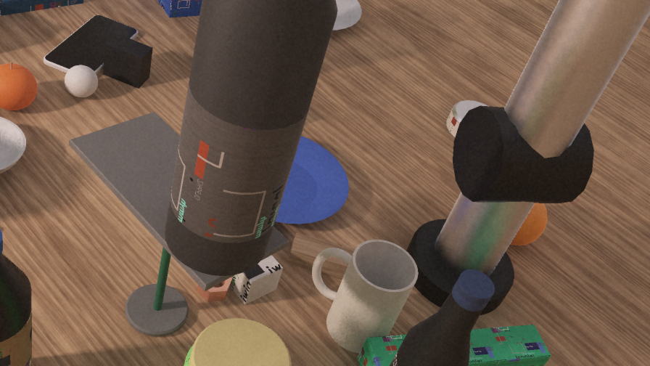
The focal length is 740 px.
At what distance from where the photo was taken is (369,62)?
1258mm

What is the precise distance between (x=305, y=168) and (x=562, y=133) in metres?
0.376

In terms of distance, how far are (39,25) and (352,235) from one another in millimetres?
566

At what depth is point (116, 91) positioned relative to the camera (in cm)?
103.0

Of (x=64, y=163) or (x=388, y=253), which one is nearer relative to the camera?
(x=388, y=253)

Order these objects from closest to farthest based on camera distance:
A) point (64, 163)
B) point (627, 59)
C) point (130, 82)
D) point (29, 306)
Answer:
point (29, 306)
point (64, 163)
point (130, 82)
point (627, 59)

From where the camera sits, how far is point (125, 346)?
74.3 cm

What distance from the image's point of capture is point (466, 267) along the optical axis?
871 millimetres

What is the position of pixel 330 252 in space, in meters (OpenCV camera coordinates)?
(0.006, 0.073, 0.787)

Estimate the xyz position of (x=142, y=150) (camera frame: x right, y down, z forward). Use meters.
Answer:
(-0.169, -0.030, 0.691)

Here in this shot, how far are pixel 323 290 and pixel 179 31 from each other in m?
0.555

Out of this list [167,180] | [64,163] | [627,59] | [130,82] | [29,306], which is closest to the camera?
[29,306]

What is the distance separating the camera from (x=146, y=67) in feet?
3.436

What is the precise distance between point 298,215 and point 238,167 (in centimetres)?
40.4

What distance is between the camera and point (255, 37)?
45.8 cm

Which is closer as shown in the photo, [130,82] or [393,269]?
[393,269]

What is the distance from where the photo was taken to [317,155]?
101.5 centimetres

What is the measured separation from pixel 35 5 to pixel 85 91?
0.758 feet

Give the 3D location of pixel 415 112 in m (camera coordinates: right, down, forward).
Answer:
(0.143, -0.111, 1.180)

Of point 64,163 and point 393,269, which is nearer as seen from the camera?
point 393,269

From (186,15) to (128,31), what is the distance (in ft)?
0.392

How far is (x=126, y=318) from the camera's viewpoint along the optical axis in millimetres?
763

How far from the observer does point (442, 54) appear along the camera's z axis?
1342mm
